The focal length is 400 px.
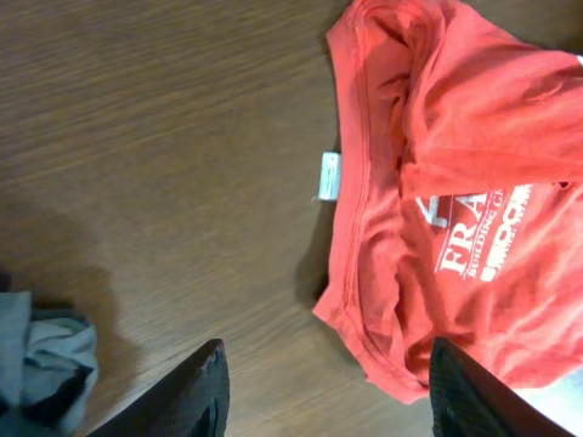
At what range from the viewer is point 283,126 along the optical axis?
27.6cm

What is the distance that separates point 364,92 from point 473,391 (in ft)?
0.811

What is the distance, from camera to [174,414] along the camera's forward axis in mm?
65

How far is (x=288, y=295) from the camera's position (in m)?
0.299

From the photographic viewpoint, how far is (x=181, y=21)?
0.835ft

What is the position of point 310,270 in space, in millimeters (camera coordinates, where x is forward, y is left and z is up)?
(299, -15, -39)

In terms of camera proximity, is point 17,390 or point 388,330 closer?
point 17,390

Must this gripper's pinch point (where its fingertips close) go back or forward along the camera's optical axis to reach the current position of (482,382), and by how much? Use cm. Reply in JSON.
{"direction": "back", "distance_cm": 2.8}

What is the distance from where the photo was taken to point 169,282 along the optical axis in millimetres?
284

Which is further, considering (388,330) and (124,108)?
(388,330)

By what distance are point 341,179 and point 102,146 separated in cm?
15.9

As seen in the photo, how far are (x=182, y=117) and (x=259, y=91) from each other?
2.08 inches

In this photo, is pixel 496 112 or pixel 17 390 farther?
pixel 496 112

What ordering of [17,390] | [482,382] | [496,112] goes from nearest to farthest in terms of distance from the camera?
1. [482,382]
2. [17,390]
3. [496,112]

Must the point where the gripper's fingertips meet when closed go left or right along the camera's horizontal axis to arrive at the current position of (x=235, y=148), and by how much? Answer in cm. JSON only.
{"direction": "left", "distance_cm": 4.6}

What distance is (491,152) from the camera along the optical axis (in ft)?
0.923

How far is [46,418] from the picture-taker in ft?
0.855

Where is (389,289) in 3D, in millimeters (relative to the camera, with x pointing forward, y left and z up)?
(299, -76, -55)

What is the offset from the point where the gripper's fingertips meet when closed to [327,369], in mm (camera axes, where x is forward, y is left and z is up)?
(222, -21, -88)

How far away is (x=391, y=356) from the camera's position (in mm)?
303

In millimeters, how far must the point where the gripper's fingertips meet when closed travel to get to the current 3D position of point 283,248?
198

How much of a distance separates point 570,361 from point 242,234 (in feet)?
1.040

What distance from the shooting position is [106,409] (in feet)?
0.963

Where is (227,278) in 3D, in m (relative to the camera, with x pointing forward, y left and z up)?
(0.290, 0.045, -0.043)

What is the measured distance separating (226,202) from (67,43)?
0.133 m

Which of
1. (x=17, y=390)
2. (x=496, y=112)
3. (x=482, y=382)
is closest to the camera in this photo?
(x=482, y=382)

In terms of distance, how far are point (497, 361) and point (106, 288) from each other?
318 mm
